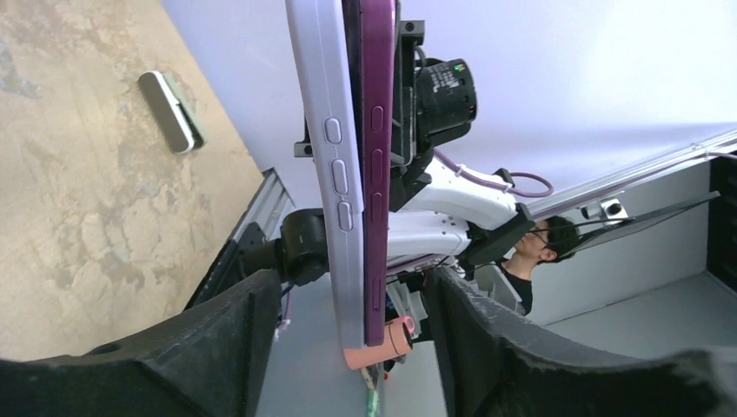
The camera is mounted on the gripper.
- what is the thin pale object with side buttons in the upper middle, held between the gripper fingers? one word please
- phone
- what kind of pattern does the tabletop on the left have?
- mottled beige, stone-like patches
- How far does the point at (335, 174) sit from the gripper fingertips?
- My estimate: 5.3 centimeters.
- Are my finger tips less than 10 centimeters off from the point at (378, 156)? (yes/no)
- Yes
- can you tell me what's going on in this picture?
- a robot gripper with dark fingers is holding a pale phone-like object and a purple one side by side near a beige table, with white robot arms and a person in the background.
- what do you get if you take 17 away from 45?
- 45 minus 17 is 28.
